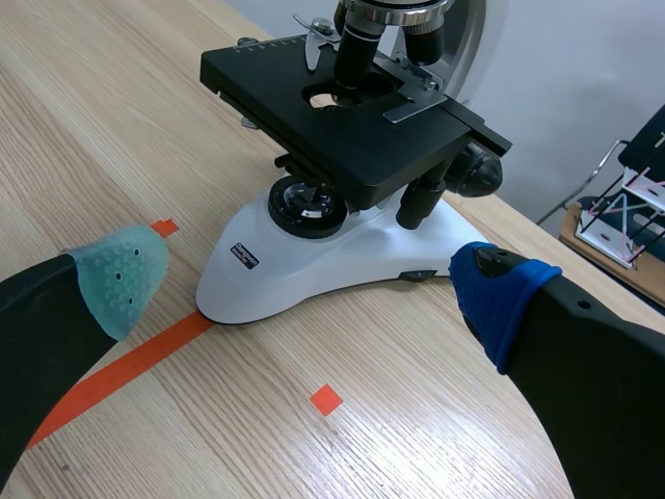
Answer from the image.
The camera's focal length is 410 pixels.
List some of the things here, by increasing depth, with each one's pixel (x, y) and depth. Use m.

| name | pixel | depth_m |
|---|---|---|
| black and white microscope | [367, 108] | 0.254 |
| orange tape strip | [94, 389] | 0.278 |
| white device | [256, 270] | 0.311 |
| orange tape square | [326, 400] | 0.320 |
| orange tape strip | [164, 229] | 0.382 |

